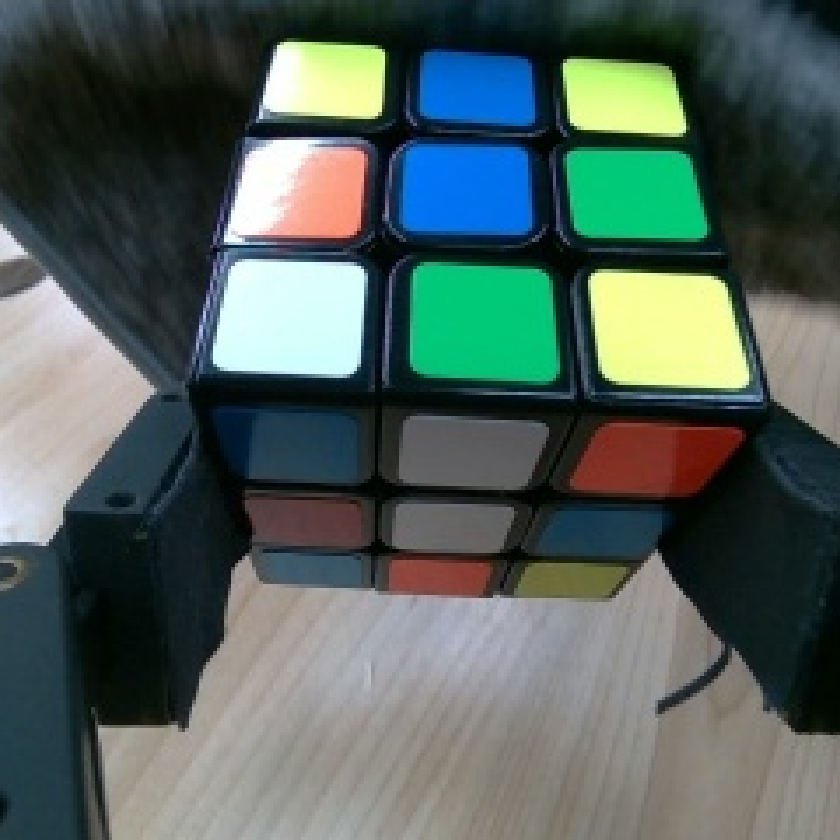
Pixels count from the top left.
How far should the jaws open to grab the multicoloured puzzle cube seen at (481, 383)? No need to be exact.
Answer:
6 cm
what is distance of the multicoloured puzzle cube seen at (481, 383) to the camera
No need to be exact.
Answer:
8 cm
